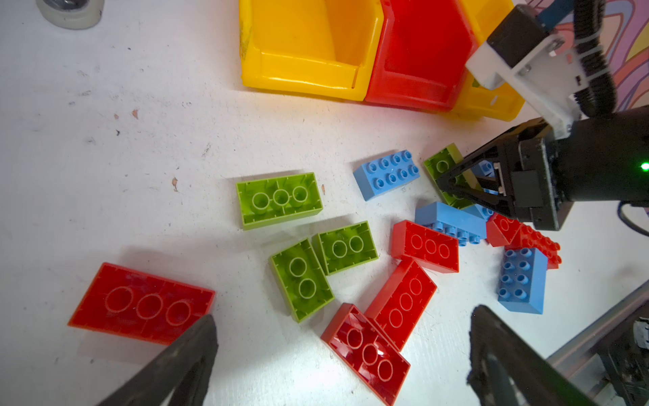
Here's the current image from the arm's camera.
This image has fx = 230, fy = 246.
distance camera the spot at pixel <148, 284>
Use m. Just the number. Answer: 0.139
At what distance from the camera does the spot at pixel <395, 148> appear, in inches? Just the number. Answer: 10.6
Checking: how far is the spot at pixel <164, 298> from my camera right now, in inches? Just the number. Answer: 5.5
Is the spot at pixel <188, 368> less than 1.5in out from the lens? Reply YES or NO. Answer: NO
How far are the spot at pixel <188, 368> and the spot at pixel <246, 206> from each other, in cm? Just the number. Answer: 11.1
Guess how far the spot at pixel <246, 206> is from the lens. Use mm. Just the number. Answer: 173
